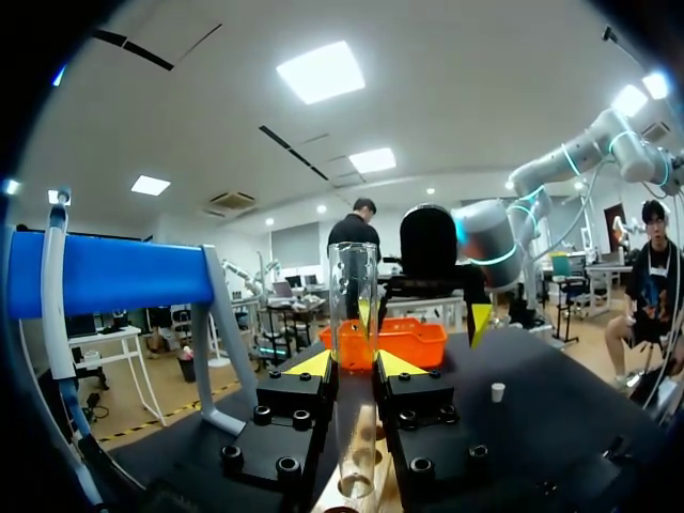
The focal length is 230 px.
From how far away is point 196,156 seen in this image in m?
2.10

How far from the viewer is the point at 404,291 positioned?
264 millimetres

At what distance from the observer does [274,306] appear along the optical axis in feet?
6.33

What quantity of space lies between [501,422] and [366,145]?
305.3 cm

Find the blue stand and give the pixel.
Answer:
(118, 273)

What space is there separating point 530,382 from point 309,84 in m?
2.19

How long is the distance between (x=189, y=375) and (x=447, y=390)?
261.0 centimetres

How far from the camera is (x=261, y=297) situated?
2741 millimetres

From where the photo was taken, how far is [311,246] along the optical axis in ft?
19.17

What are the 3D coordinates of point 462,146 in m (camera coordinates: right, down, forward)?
(1.567, -1.739, 2.664)

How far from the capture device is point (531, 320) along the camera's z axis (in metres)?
1.66

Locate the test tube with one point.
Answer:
[353, 310]

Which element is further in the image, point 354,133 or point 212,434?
point 354,133

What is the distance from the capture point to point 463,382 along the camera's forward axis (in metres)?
0.35

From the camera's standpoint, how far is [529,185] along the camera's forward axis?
19.53 inches

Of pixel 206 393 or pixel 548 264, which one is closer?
pixel 206 393

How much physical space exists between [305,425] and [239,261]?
5.86 meters

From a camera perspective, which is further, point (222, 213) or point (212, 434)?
point (222, 213)

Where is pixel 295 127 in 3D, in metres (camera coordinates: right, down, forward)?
(-0.635, -1.539, 2.097)
